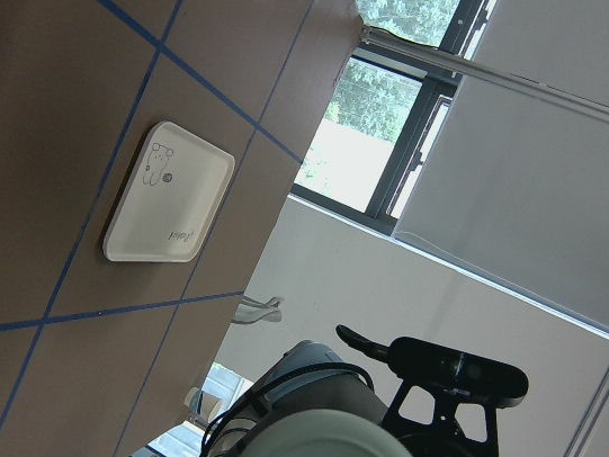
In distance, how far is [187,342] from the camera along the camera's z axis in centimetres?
121.3

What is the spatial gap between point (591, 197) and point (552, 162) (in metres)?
0.22

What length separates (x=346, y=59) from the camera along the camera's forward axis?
139.1 centimetres

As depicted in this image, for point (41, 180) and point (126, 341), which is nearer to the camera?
point (41, 180)

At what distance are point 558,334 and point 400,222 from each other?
841 millimetres

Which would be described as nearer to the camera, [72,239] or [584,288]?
[72,239]

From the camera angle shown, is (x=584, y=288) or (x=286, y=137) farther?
(x=584, y=288)

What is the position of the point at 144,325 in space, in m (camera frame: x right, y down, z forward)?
(-0.302, 0.184, 0.975)

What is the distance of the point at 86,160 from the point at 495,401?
0.53m

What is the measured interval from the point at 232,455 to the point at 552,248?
7.476ft

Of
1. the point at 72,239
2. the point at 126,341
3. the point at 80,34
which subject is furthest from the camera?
the point at 126,341

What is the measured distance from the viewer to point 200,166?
91.0cm

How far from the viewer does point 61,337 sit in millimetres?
743

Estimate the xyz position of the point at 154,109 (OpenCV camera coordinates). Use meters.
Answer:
(-0.208, -0.165, 0.724)

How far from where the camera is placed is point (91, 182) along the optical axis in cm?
66.6

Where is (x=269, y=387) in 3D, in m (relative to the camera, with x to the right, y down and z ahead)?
(-0.030, 0.138, 0.450)

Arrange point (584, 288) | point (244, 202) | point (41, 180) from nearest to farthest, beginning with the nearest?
point (41, 180) → point (244, 202) → point (584, 288)

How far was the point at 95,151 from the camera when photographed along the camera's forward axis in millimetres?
647

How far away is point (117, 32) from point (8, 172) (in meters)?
0.20

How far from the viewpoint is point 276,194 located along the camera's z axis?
4.400ft

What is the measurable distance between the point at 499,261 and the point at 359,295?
2.142 ft

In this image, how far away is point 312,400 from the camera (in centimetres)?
41.8

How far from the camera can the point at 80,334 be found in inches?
31.00
